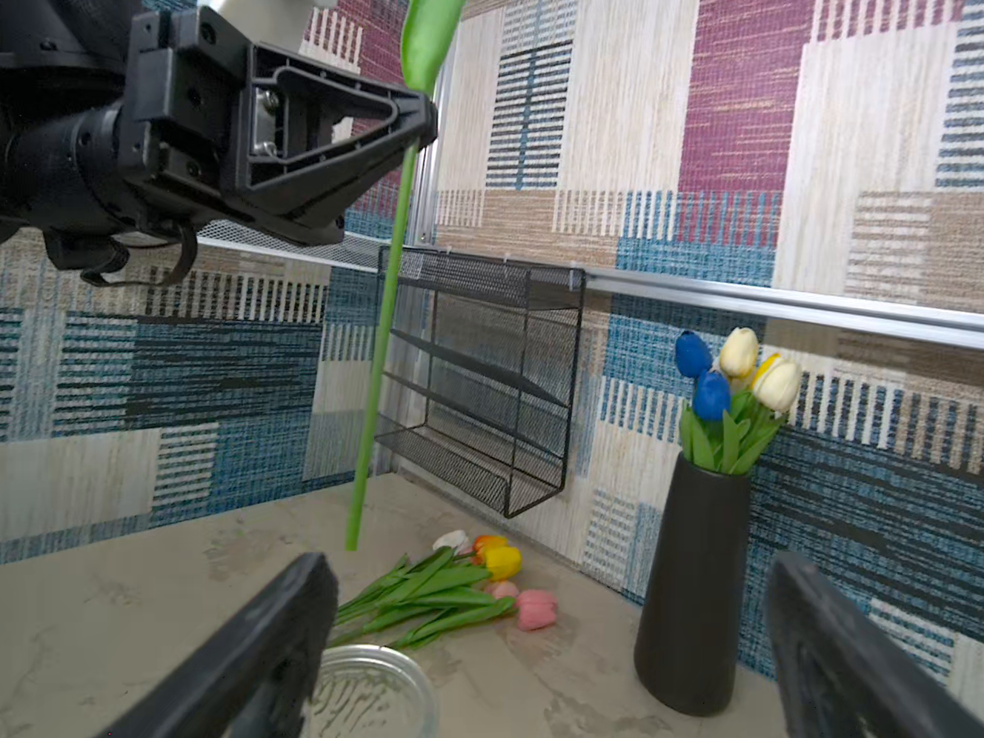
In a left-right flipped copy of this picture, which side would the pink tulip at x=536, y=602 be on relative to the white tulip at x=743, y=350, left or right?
Right.

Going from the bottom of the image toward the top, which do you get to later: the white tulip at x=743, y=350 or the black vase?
The white tulip.

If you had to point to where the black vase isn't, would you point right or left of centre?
Left.

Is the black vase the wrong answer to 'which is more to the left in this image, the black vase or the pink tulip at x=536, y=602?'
Yes.

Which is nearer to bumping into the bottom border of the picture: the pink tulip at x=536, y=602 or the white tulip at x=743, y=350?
The pink tulip.

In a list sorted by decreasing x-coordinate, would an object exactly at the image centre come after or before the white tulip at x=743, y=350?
After.

